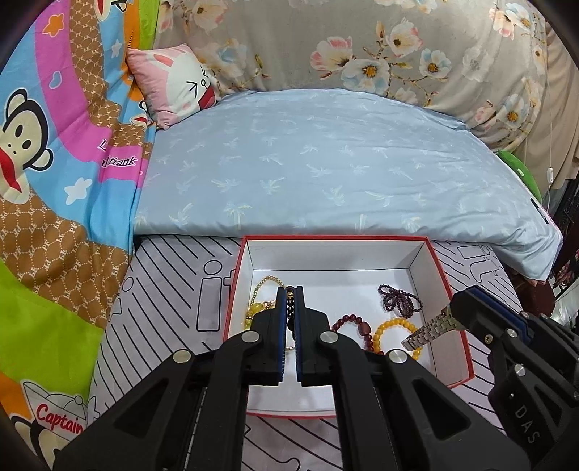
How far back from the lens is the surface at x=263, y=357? 0.071 m
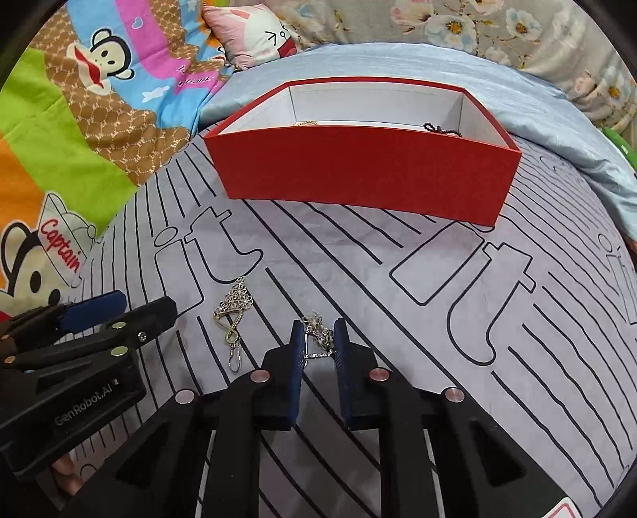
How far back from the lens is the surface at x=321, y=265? 0.152 m
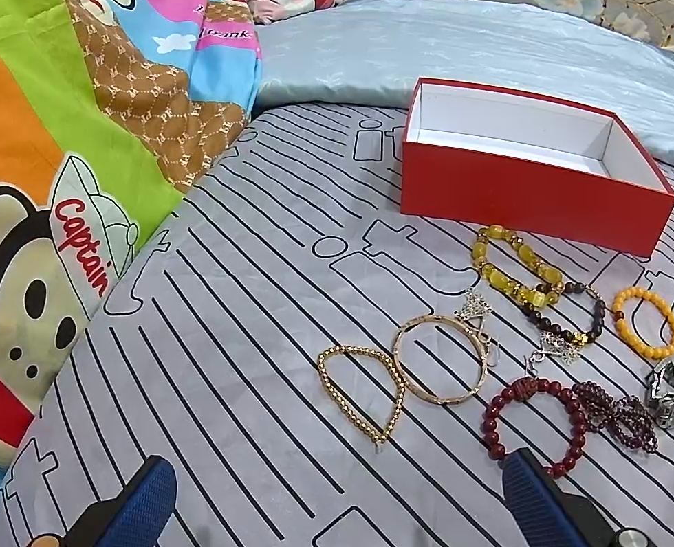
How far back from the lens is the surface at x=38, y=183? 0.240 m
